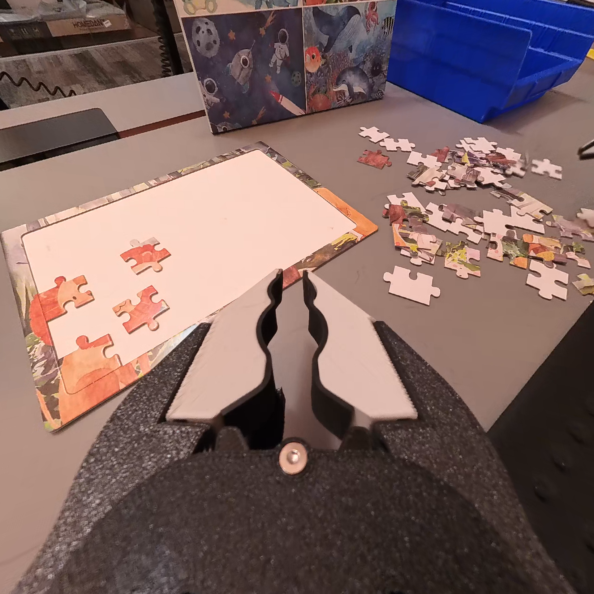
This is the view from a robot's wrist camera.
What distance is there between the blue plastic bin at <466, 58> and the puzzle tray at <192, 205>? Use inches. 17.3 in.
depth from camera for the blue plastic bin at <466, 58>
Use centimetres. 35.7 cm.
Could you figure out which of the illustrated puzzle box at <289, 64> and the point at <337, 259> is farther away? The illustrated puzzle box at <289, 64>.
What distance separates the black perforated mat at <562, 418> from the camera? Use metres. 0.147 m.
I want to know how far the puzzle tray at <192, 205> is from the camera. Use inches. 10.6 in.
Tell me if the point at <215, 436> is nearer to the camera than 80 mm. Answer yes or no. Yes.
